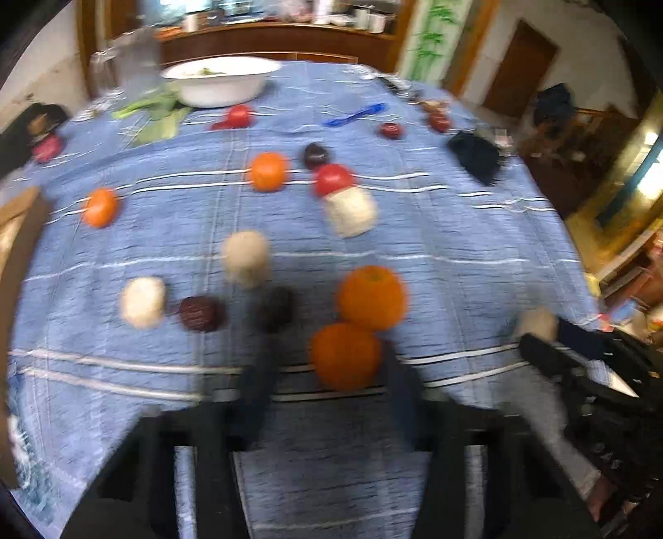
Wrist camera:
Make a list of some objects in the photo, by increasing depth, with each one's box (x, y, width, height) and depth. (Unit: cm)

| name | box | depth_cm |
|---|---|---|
| orange fruit | [310, 323, 71, 68] | 10.5 |
| white mushroom | [120, 277, 46, 52] | 10.9 |
| orange fruit | [338, 265, 70, 66] | 11.8 |
| white mushroom | [221, 230, 49, 58] | 12.7 |
| white mushroom | [324, 186, 53, 52] | 14.5 |
| red tomato | [314, 164, 40, 33] | 16.3 |
| orange fruit | [249, 152, 39, 40] | 16.4 |
| white bowl | [161, 56, 120, 52] | 19.8 |
| red tomato | [226, 104, 27, 24] | 20.7 |
| green leafy vegetable | [133, 107, 58, 39] | 20.9 |
| black cloth | [448, 131, 52, 55] | 21.5 |
| blue plastic spoon | [323, 103, 64, 24] | 28.1 |

